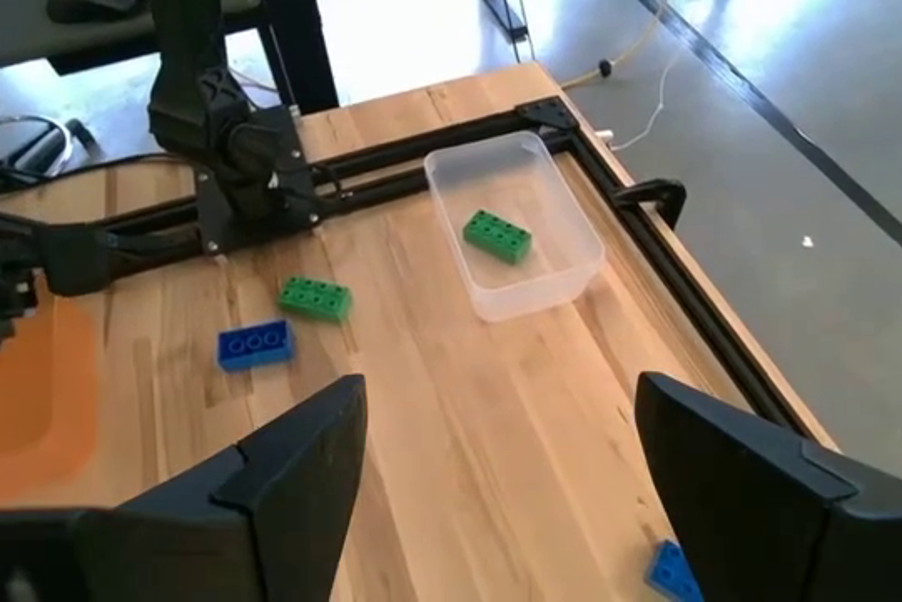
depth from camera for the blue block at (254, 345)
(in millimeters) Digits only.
501
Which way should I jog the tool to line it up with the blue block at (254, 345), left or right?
left
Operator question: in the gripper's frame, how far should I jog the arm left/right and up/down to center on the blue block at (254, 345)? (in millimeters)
198 left; 157 down
